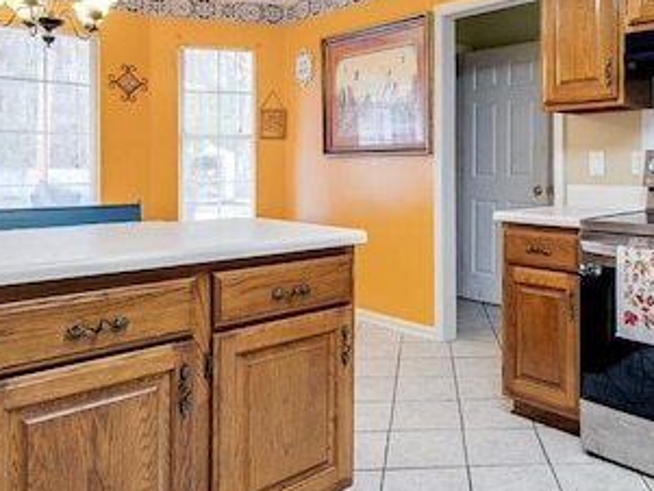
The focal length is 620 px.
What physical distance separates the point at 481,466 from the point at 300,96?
3517mm

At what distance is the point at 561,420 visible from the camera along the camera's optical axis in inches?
100.0

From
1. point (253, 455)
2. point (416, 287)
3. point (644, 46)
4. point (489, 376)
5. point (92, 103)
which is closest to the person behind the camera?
point (253, 455)

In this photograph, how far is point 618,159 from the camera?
2647mm

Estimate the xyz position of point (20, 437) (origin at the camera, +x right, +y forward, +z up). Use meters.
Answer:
(-0.60, 1.49, -0.38)

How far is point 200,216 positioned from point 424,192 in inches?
80.3

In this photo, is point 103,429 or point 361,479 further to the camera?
point 361,479

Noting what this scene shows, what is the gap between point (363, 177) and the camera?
14.7ft

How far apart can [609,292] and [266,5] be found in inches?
157

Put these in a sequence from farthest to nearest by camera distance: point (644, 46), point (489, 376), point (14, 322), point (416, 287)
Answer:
point (416, 287) → point (489, 376) → point (644, 46) → point (14, 322)

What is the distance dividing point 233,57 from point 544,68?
10.4 ft

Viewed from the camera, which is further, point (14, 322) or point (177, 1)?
point (177, 1)

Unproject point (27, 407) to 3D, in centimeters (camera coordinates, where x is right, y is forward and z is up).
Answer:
(-59, 149, -32)

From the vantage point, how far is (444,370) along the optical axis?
3.40m

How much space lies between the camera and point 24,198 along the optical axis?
15.4 ft

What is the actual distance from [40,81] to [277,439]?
3.71 m

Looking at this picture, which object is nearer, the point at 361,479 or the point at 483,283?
the point at 361,479

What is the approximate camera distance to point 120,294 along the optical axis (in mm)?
1566

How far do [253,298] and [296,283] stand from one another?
0.14m

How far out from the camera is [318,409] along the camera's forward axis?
6.35ft

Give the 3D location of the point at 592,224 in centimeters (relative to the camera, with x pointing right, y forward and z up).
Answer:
(99, 218, 7)

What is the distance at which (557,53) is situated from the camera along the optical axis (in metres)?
2.55

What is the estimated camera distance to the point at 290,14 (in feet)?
16.8
